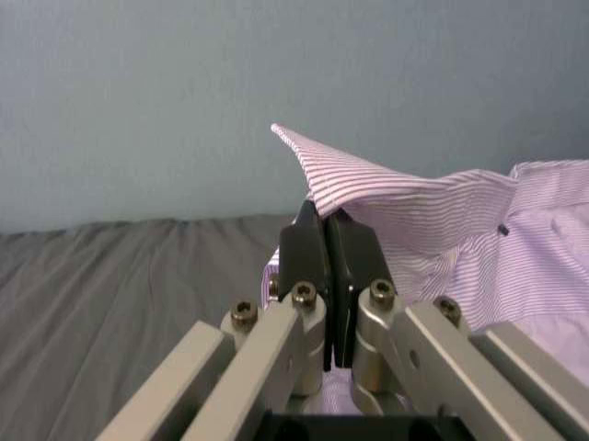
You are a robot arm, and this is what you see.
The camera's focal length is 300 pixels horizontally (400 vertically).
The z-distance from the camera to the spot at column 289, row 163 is 54.3 cm.
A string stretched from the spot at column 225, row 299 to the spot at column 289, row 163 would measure 21.1 cm.
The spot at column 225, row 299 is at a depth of 47.5 cm.
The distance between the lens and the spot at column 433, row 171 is 51.9 cm.
